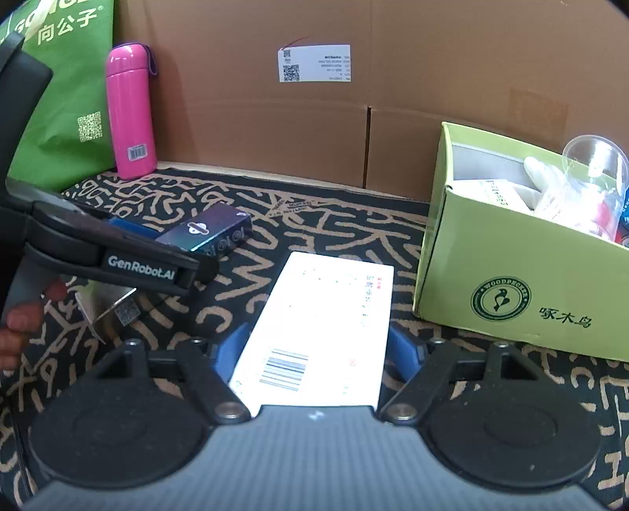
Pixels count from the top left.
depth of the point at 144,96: 0.297 meters
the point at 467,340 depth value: 0.168 meters
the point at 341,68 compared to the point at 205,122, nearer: the point at 341,68
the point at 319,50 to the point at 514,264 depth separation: 0.112 meters
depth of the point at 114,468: 0.036 meters
